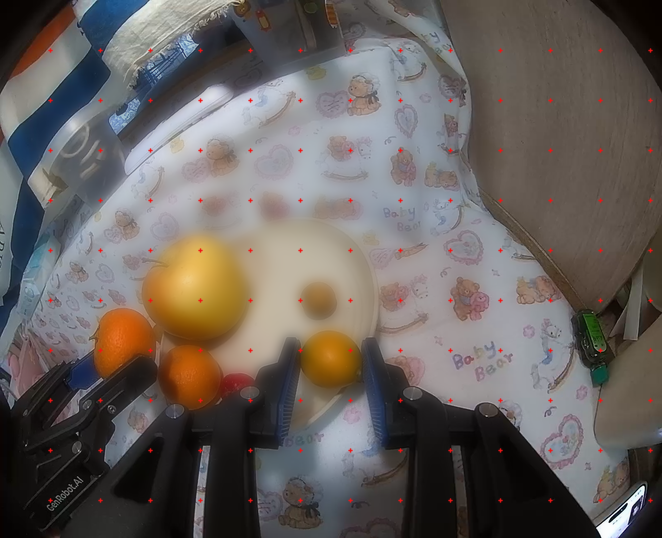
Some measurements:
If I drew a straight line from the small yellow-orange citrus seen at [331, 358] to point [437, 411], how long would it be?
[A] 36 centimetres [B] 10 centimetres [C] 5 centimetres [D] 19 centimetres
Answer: [C] 5 centimetres
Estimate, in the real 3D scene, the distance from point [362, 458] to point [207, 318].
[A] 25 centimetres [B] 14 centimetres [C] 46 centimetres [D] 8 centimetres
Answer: [B] 14 centimetres
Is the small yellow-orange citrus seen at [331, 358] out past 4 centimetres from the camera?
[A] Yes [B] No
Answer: [A] Yes
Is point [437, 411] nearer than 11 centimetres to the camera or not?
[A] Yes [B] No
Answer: [A] Yes
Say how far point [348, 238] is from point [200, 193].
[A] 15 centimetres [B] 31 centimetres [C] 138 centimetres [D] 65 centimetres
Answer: [A] 15 centimetres
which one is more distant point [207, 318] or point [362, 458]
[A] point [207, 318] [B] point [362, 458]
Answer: [A] point [207, 318]
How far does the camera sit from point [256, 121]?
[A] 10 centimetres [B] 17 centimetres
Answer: [B] 17 centimetres
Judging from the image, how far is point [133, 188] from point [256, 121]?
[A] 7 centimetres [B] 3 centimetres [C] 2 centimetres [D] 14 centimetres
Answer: [D] 14 centimetres
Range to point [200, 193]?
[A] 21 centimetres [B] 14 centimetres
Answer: [A] 21 centimetres
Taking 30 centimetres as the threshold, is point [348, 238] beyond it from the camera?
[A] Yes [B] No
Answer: [B] No
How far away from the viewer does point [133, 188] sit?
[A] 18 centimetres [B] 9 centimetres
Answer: [A] 18 centimetres
